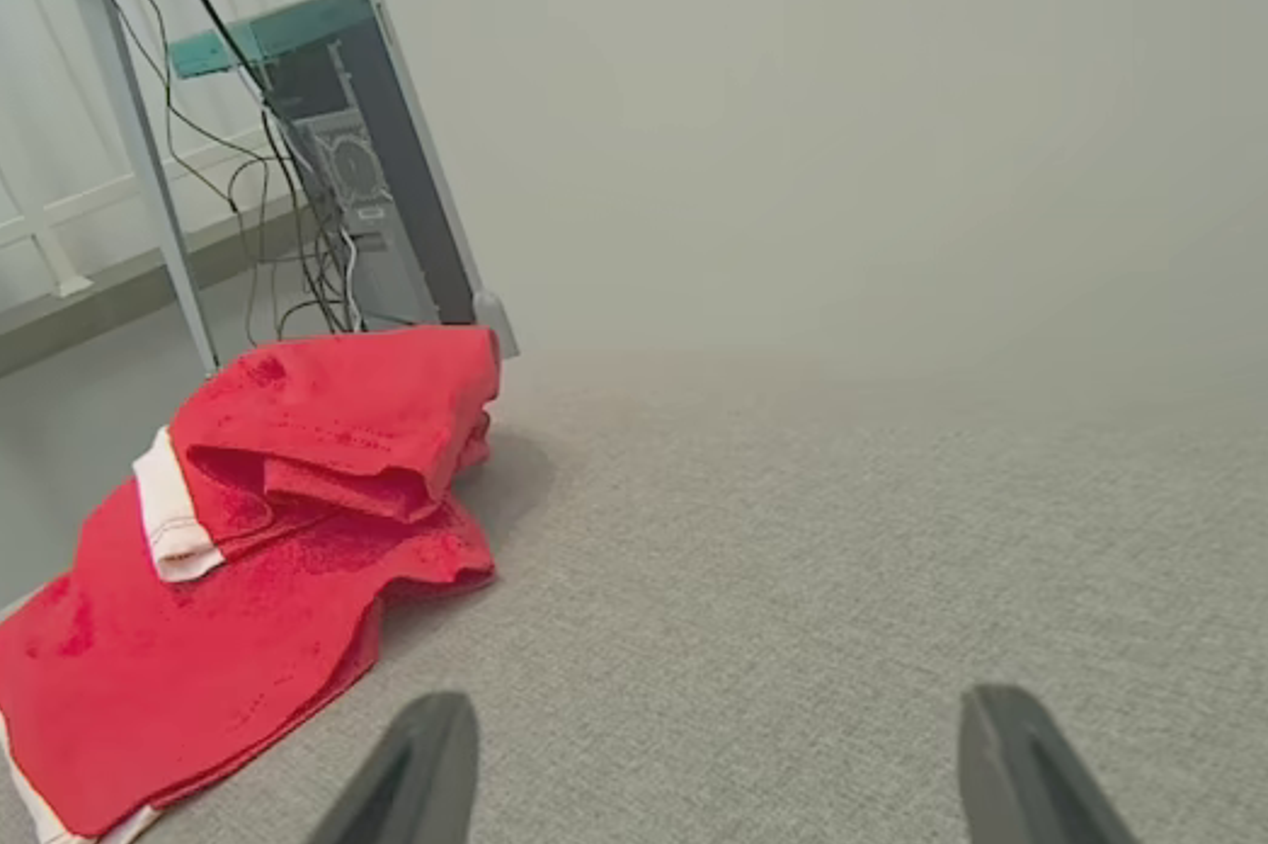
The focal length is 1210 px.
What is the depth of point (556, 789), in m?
0.276
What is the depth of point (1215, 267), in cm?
66.2
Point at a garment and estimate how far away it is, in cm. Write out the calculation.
Location: (233, 597)
Edges: (2, 746), (500, 363)
Size in the image = sqrt((500 - 2)^2 + (746 - 363)^2) = 628 px
Actual size: about 19.0 cm
Distance = focal length * actual size / size in the image = 1210 * 19.0 / 628 = 36.6 cm
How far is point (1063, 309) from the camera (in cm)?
74.5
